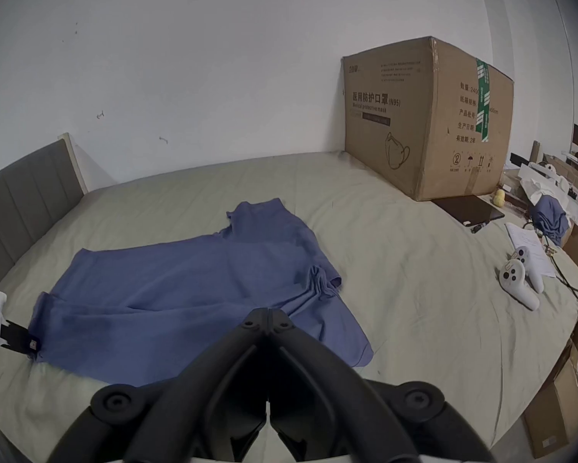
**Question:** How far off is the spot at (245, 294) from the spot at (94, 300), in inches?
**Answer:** 12.1 inches

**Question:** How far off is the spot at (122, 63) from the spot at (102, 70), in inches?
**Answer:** 4.7 inches

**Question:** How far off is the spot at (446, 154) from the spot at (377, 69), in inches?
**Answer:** 15.6 inches

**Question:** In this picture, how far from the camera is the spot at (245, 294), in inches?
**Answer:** 13.4 inches

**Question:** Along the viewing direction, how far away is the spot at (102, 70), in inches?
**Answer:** 23.1 inches

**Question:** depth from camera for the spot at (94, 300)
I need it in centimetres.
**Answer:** 29.4 centimetres

